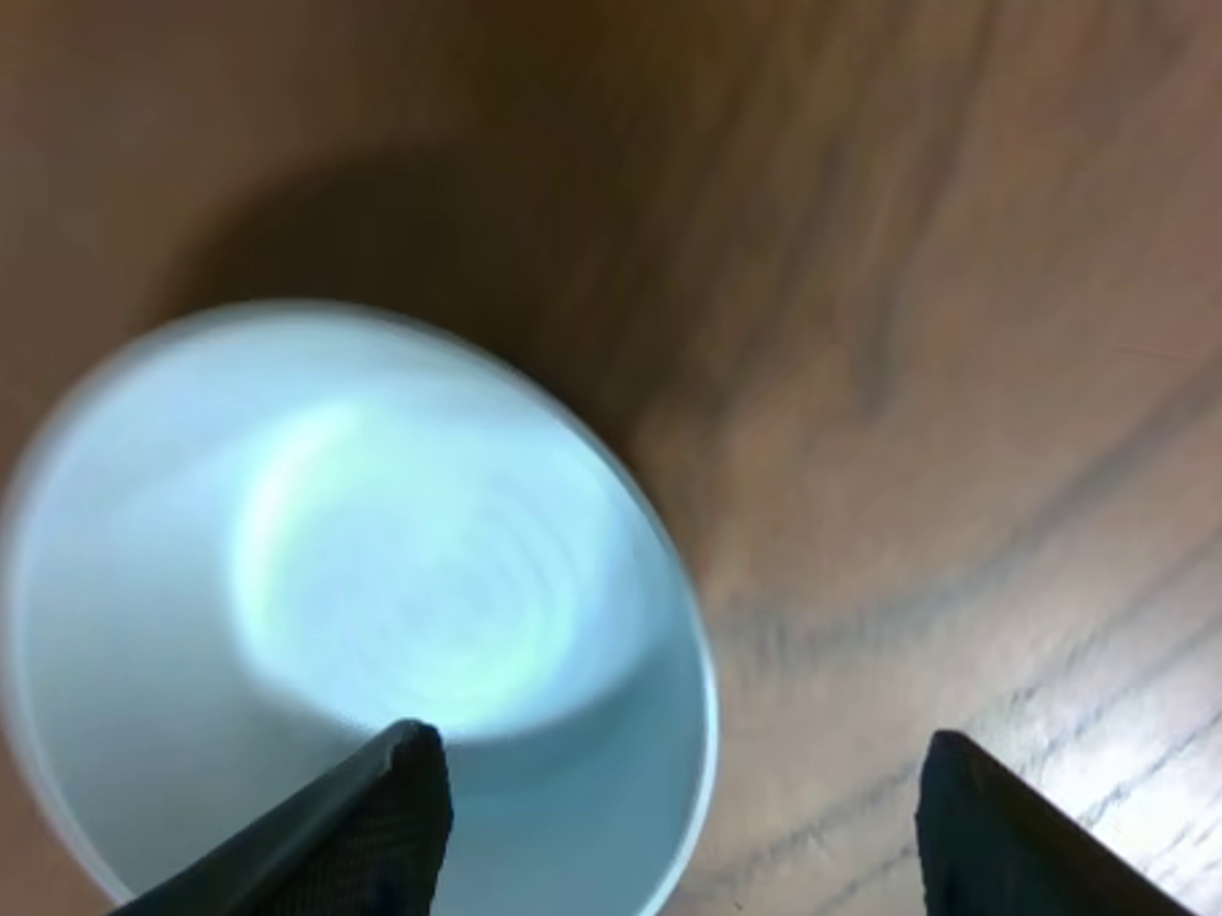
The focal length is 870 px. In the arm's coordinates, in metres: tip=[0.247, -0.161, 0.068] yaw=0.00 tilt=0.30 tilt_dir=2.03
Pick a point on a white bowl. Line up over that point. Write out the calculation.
White bowl: pixel (331, 541)
Spot straight below the gripper: (726, 594)
Offset right in the image: about -0.082 m
Offset up in the image: about 0.008 m
Image right, in the arm's axes = (cos(yaw), sin(yaw)) = (cos(0.00), sin(0.00)) = (1.000, 0.000)
Image up, in the arm's axes = (-sin(yaw), cos(yaw)) = (0.000, 1.000)
Move = offset right * image right + offset up * image up = -0.082 * (1.000, 0.000) + 0.008 * (0.000, 1.000) = (-0.082, 0.008) m
New position = tip + move = (0.247, -0.161) + (-0.082, 0.008) = (0.165, -0.153) m
Length of the move = sqrt((-0.082)^2 + 0.008^2) = 0.082 m
Lined up to begin with (within 0.02 m)? 0.082 >= 0.02, so no
